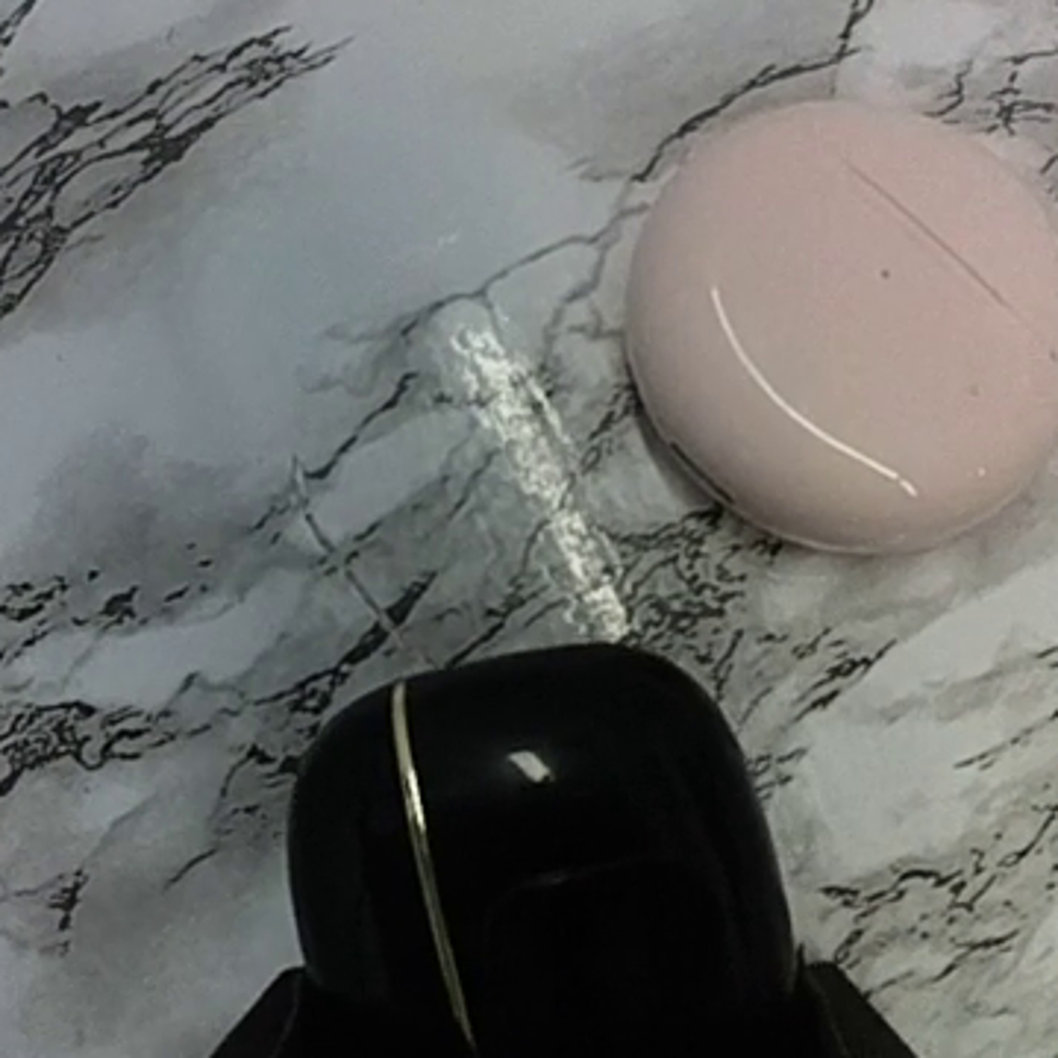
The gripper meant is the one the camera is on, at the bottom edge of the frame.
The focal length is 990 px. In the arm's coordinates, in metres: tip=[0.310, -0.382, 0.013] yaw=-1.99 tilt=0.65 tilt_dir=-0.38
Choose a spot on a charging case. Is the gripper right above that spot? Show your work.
Charging case: at (856, 318)
Going straight down, the gripper lands at: (559, 1017)
Gap right in the picture ~ 0.030 m
Gap up in the picture ~ 0.068 m
Picture right, in the arm's axes = (cos(yaw), sin(yaw)) = (cos(-1.99), sin(-1.99)) = (-0.407, -0.913)
Picture up, in the arm's axes = (-sin(yaw), cos(yaw)) = (0.913, -0.407)
Move = gap right * picture right + gap up * picture up = 0.030 * (-0.407, -0.913) + 0.068 * (0.913, -0.407) = (0.050, -0.055) m
Target = tip + move = (0.310, -0.382) + (0.050, -0.055) = (0.360, -0.437) m
Length of the move = sqrt(0.050**2 + (-0.055)**2) = 0.074 m
Lined up (within 0.02 m)? 0.074 >= 0.02, so no
